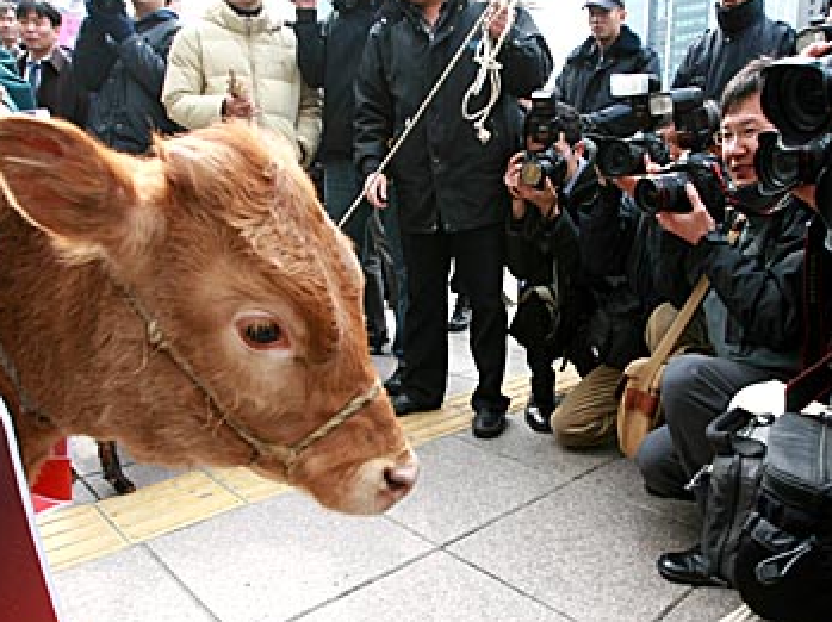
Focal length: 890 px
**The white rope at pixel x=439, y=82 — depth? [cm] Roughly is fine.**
272 centimetres

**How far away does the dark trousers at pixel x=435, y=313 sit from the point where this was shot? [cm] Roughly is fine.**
293 centimetres

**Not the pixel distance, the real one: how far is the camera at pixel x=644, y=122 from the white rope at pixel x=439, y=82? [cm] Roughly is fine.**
64 centimetres

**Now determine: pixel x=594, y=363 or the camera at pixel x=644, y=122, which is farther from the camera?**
Pixel x=594, y=363

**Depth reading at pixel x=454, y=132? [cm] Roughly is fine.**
274 centimetres

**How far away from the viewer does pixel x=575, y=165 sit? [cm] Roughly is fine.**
286 centimetres

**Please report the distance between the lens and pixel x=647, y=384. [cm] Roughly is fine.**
241 centimetres

